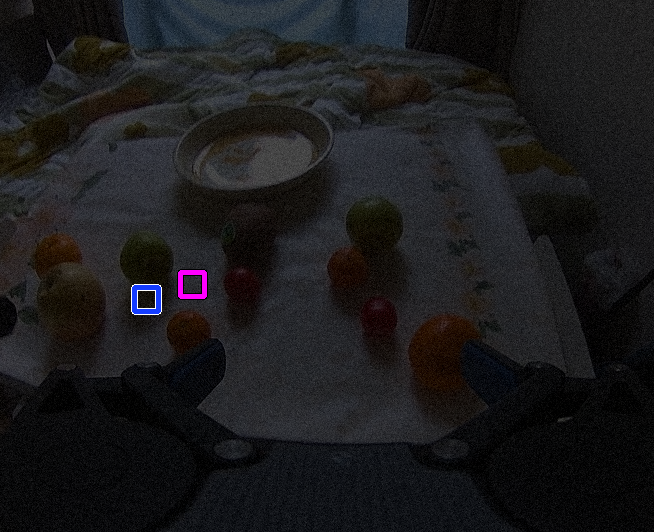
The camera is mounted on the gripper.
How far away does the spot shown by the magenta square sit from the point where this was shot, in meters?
about 0.328m
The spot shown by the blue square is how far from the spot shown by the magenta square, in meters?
about 0.047m
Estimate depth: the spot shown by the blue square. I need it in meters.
about 0.315m
